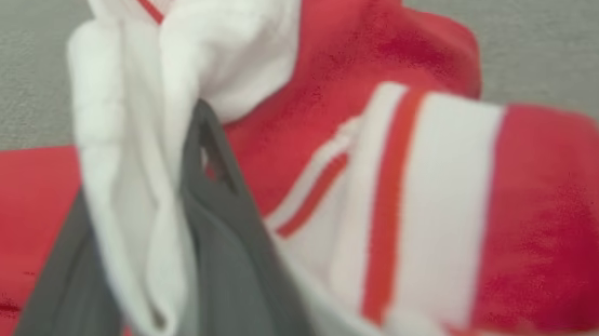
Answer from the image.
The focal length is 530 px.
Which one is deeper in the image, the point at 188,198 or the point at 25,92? The point at 25,92
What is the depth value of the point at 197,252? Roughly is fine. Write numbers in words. Seventy-six millimetres
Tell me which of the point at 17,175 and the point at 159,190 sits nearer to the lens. The point at 159,190
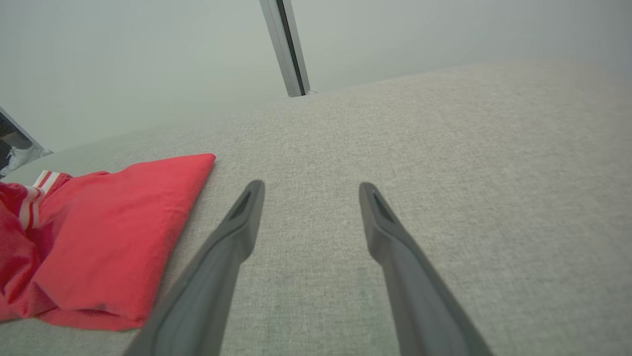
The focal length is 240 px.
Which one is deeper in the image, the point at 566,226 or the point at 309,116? The point at 309,116
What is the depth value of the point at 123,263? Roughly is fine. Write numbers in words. One hundred fifty millimetres
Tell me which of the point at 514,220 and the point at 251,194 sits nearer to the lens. The point at 251,194
